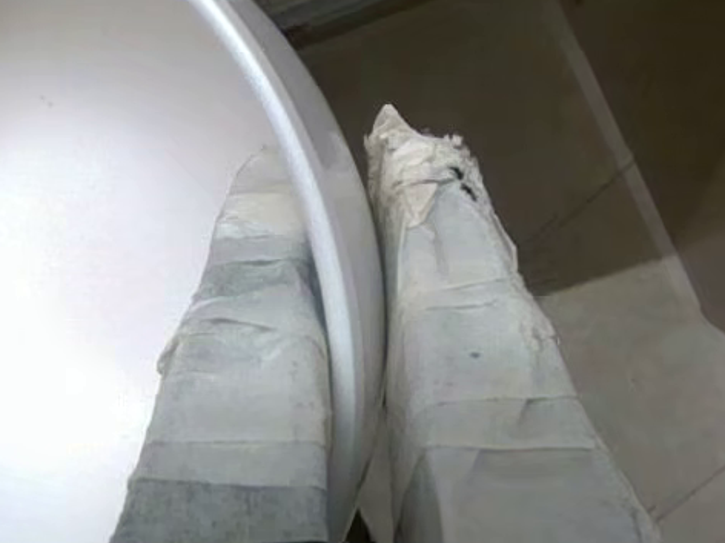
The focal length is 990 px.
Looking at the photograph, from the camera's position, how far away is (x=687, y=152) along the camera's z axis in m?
0.88

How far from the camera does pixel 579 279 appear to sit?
1.19 m

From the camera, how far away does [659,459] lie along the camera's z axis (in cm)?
122.3

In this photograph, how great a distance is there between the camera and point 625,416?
1.22 metres

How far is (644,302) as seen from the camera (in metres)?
1.19

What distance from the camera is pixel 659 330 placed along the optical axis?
1196 millimetres

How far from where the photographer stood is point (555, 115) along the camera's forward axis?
115.8cm

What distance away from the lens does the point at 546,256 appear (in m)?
1.19

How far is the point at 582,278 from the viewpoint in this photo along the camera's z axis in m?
1.19

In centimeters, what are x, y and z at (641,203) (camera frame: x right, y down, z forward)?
(31.6, -7.9, 116.8)
